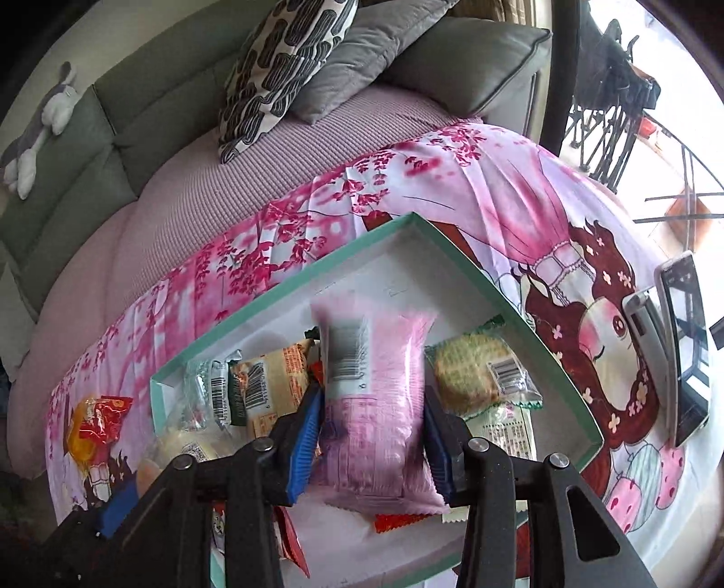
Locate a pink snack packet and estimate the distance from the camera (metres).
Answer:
(375,402), 0.102 metres

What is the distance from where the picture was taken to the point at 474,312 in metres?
0.20

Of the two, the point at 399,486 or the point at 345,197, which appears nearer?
the point at 399,486

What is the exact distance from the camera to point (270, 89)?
307 millimetres

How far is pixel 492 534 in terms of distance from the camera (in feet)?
0.14

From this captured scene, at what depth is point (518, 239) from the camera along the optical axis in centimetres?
22.2

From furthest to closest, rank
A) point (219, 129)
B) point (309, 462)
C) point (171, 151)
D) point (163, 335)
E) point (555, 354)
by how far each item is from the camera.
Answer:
point (171, 151) > point (219, 129) > point (163, 335) > point (555, 354) > point (309, 462)

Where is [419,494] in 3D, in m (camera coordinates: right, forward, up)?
(0.021, 0.094, -0.070)

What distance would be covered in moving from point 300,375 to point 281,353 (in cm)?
2.1

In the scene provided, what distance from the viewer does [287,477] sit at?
0.07m

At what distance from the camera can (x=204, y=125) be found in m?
0.54

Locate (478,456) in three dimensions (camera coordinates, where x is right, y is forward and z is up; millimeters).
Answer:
(34, 72, -41)

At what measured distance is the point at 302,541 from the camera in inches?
5.85

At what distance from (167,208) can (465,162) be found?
484 mm

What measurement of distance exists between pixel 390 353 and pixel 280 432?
0.05 meters

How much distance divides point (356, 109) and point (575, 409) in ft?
1.63

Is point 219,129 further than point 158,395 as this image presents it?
Yes

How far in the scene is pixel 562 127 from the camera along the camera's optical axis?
60.9 centimetres
